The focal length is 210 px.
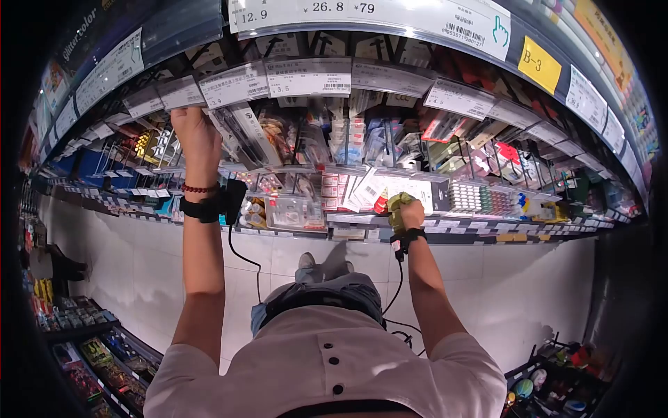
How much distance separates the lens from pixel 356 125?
0.476m

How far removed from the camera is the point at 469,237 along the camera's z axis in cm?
117.8

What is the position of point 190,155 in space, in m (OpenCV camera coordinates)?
(-0.185, -0.067, 0.212)

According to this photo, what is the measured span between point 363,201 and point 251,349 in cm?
53.7

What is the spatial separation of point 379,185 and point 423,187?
0.156m

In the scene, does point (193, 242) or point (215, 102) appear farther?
point (193, 242)

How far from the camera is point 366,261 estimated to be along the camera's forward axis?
1308mm

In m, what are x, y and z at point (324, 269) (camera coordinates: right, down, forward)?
(-0.097, 0.366, 1.267)

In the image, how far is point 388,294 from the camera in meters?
1.277

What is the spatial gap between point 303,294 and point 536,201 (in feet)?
3.287

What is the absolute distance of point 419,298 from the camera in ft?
1.232

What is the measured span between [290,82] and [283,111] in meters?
0.372

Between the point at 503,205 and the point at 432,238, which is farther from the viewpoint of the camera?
the point at 432,238

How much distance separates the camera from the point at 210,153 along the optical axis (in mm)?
230

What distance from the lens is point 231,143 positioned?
282mm

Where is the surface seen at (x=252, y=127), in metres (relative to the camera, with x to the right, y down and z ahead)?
(-0.121, -0.112, 0.262)

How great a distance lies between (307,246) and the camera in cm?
132.0

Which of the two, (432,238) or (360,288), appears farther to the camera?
(432,238)

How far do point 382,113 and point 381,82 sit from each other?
1.237ft

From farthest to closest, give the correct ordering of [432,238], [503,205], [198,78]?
1. [432,238]
2. [503,205]
3. [198,78]

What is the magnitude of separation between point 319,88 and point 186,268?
0.313 metres

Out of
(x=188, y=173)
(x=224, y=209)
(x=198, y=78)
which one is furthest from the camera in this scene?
(x=224, y=209)

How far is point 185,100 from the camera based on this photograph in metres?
0.173
